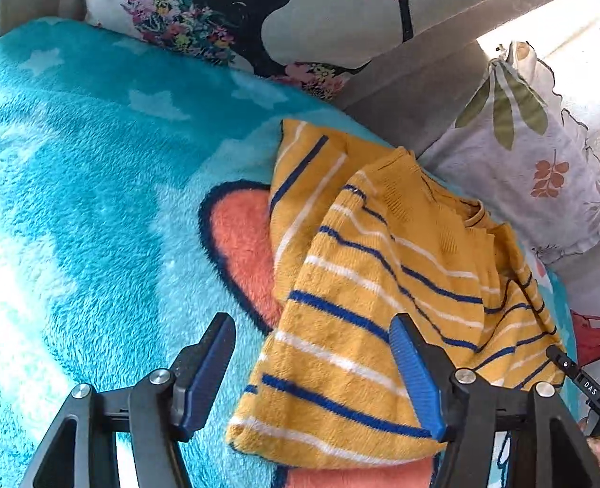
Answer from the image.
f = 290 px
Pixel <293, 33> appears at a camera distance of 7.7 in.
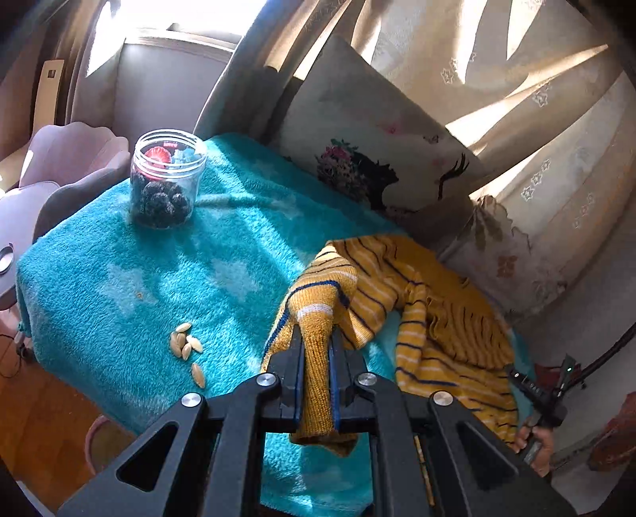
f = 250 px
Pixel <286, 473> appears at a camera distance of 5.7 in.
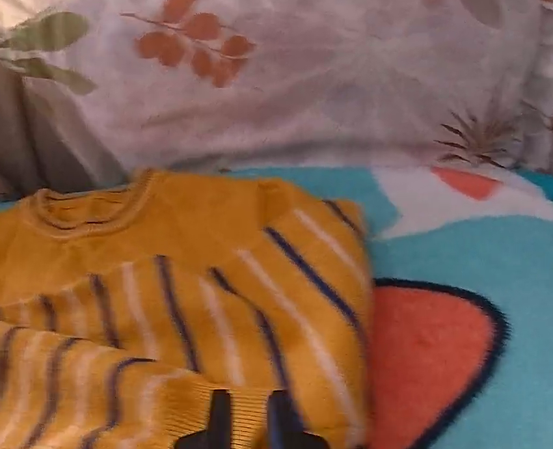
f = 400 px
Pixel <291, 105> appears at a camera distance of 11.6 in.
